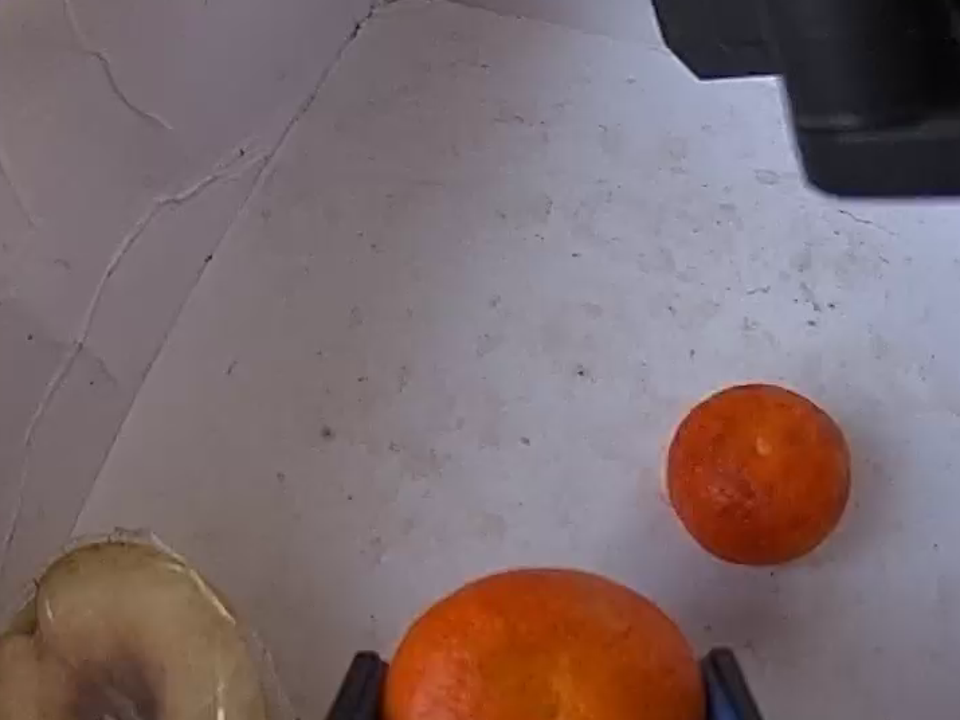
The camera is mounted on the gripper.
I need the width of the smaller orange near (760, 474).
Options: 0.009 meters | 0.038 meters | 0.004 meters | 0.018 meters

0.038 meters

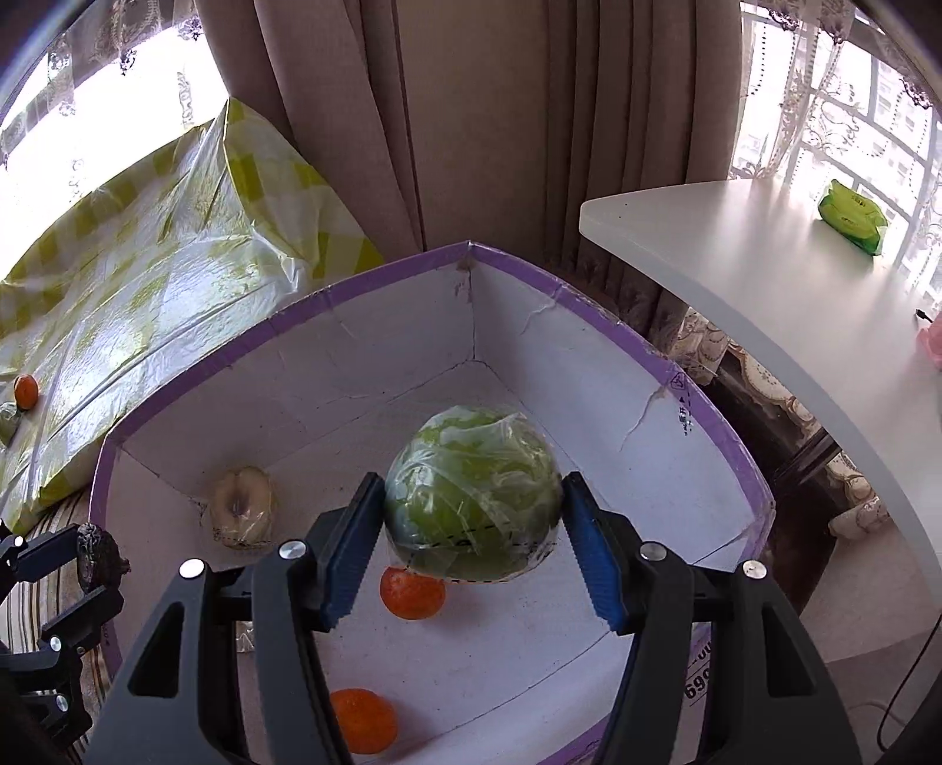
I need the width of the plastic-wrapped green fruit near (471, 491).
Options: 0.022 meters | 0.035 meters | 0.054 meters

0.054 meters

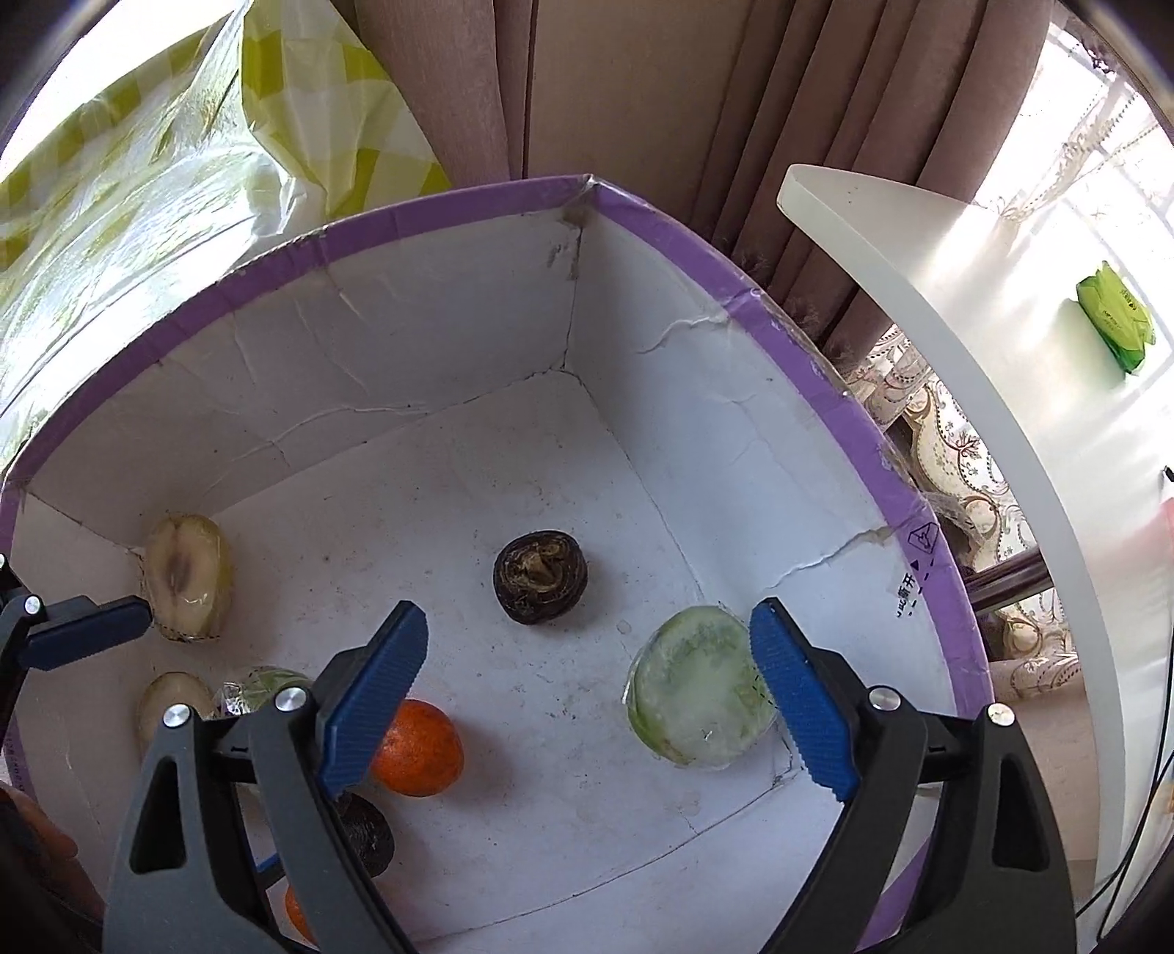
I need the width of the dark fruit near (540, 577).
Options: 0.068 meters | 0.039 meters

0.039 meters

